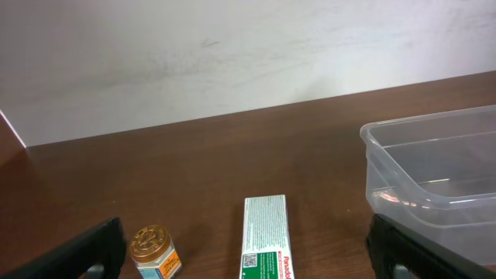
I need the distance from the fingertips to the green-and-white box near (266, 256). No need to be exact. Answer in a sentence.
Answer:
The straight-line distance between the gripper tips and the green-and-white box is 167 mm.
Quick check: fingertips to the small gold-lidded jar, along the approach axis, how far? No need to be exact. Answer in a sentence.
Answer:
In the pointing direction, the distance still to close between the jaws and the small gold-lidded jar is 95 mm.
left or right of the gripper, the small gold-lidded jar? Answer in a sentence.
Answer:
In this image, the small gold-lidded jar sits on the gripper's left.
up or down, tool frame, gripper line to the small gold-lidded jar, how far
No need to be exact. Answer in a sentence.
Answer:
To bring the jaws onto the small gold-lidded jar vertically in the wrist view, the gripper should travel 130 mm down.
